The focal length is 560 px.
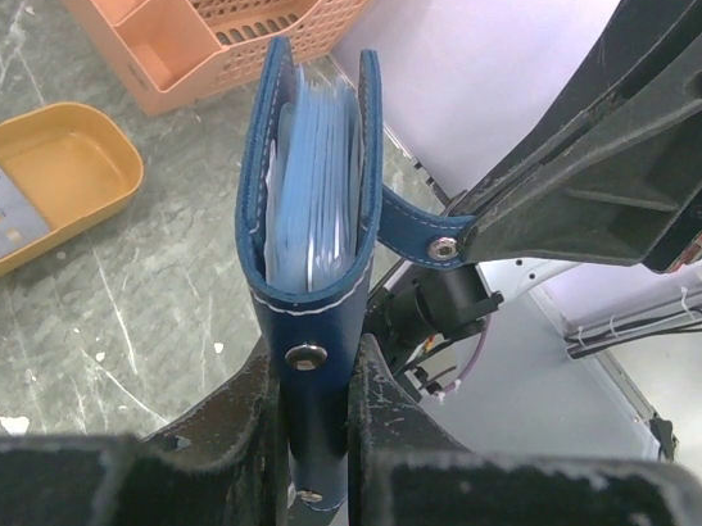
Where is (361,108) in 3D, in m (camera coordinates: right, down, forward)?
(0.002, -0.031, 0.112)

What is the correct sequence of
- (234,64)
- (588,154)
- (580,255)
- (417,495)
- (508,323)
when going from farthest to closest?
(508,323) → (234,64) → (580,255) → (588,154) → (417,495)

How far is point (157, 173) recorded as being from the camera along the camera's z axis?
0.564 metres

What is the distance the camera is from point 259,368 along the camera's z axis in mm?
108

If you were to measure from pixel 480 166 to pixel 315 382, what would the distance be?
2.523 ft

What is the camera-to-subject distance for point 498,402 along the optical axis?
2.381 feet

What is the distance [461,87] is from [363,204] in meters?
0.742

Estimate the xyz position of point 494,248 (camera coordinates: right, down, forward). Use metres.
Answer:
(0.042, -0.004, 0.162)

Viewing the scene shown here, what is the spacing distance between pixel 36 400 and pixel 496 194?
0.407 metres

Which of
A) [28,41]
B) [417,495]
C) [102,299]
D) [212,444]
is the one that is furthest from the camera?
[28,41]

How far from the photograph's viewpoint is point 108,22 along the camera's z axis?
551mm

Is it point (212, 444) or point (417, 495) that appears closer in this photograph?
point (417, 495)

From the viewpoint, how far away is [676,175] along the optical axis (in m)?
0.178

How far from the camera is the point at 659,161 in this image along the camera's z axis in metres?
0.178

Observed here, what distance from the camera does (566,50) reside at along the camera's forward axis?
26.75 inches

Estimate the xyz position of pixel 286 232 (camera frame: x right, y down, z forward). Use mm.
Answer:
(-10, -5, 89)

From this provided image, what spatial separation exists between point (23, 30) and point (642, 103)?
58.5 centimetres

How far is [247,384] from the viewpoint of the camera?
100 millimetres

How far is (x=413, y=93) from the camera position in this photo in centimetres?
82.4

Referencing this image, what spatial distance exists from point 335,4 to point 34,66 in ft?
1.101

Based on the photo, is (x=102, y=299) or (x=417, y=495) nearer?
(x=417, y=495)

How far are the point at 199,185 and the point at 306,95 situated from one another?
501 millimetres

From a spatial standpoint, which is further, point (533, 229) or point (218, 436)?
point (533, 229)
